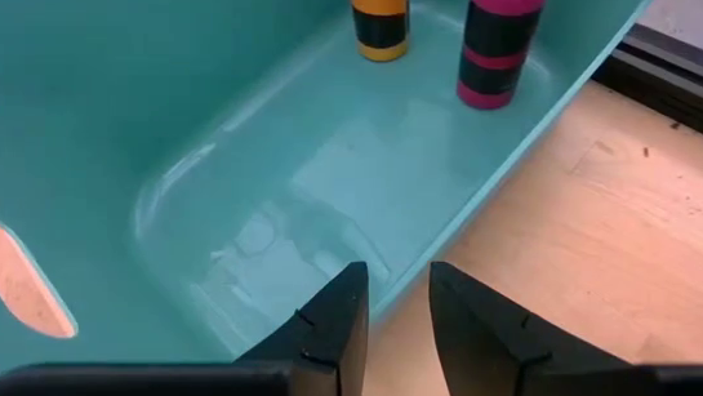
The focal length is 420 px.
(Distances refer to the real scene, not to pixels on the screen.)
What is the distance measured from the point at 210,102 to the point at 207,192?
0.053 metres

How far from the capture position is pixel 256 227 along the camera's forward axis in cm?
22.3

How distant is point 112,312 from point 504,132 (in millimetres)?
209

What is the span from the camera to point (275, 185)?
234 millimetres

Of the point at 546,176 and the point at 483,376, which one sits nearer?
the point at 483,376

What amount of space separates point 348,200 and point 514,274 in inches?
3.54

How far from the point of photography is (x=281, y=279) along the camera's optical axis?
8.11 inches

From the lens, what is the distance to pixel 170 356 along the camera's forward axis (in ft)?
0.557

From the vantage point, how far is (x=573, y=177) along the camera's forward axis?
0.212 m

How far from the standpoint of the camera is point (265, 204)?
9.01 inches

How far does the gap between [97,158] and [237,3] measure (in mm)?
109

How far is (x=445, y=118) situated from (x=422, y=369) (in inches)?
5.40

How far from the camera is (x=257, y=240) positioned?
219 millimetres

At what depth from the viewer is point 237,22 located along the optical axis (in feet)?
0.758

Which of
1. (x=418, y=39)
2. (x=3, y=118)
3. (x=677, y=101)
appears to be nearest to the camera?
(x=3, y=118)

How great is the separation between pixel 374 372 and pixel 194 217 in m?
0.127

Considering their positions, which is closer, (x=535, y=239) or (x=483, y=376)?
(x=483, y=376)

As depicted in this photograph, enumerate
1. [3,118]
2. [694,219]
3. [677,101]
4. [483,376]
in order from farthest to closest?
1. [677,101]
2. [694,219]
3. [3,118]
4. [483,376]

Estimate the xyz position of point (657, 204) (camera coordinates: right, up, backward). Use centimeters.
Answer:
(14.9, -0.3, -19.9)

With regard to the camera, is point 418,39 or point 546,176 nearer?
point 546,176

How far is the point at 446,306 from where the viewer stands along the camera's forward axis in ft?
0.288

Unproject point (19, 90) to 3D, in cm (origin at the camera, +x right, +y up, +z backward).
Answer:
(-13.7, 4.4, -17.3)

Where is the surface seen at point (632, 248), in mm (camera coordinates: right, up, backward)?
(131, -24, -190)
